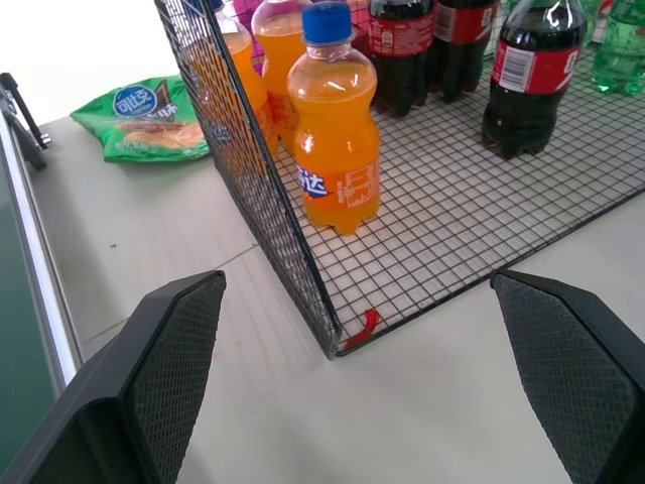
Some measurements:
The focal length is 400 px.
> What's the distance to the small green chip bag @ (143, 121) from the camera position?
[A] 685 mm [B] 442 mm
[B] 442 mm
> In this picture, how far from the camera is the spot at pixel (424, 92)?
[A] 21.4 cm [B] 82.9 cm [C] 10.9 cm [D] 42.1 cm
[D] 42.1 cm
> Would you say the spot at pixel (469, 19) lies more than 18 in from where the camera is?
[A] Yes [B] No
[B] No
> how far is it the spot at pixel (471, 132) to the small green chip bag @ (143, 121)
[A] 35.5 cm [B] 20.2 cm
[A] 35.5 cm
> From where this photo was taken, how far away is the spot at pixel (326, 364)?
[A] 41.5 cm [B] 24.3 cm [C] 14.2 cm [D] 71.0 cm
[B] 24.3 cm
